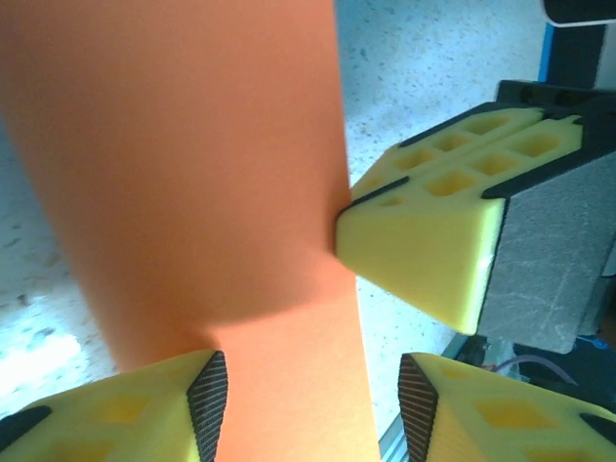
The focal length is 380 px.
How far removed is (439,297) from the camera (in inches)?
3.54

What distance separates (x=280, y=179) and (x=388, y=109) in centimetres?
14.8

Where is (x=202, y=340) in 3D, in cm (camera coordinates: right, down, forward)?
(-2.7, 2.8, 9.8)

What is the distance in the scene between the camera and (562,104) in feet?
0.391

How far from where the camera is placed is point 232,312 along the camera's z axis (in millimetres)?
97

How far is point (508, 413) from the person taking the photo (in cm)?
6.9

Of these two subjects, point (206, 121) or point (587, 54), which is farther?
point (587, 54)

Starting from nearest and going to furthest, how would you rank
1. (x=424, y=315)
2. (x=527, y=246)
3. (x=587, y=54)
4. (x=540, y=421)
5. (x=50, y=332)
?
(x=540, y=421), (x=527, y=246), (x=50, y=332), (x=424, y=315), (x=587, y=54)

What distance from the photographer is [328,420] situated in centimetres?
12.2

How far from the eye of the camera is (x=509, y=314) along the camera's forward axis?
0.090m

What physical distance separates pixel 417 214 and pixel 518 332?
0.041 m

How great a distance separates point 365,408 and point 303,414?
0.076 feet

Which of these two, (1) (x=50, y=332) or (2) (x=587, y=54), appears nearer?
(1) (x=50, y=332)

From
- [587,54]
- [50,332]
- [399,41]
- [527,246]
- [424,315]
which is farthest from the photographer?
[587,54]

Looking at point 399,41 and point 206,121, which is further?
point 399,41

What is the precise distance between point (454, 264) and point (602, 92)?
0.072 meters

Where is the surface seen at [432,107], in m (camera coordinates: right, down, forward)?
(0.086, -0.085, 0.260)

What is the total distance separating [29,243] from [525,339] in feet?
0.424

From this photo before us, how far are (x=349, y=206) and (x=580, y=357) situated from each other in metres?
0.733

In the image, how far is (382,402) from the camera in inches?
11.79

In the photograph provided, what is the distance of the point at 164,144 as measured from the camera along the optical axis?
0.079 metres

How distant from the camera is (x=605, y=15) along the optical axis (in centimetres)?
10.7

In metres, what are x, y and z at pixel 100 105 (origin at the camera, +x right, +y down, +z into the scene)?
(-0.041, -0.025, 0.074)
